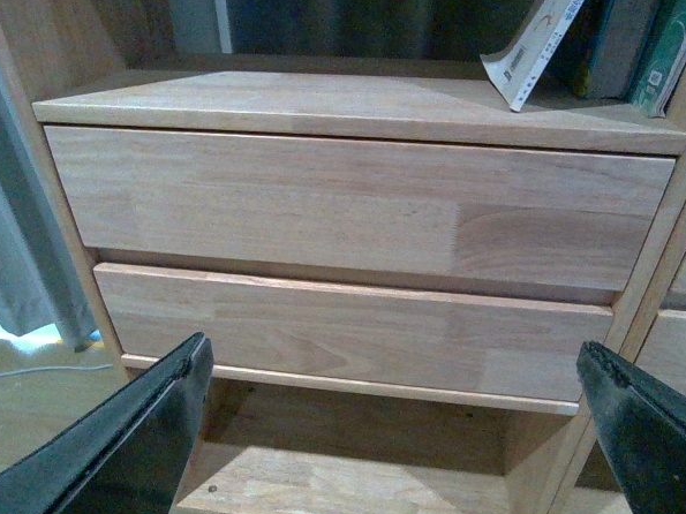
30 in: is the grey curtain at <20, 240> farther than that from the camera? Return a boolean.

true

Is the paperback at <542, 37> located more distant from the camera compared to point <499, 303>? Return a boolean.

false

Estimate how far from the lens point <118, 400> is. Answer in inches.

I'd estimate 3 in.

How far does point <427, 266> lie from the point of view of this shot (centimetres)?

44 cm, roughly.

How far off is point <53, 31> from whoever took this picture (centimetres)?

Close to 44 cm.

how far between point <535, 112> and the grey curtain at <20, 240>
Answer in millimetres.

Roughly 990 mm.

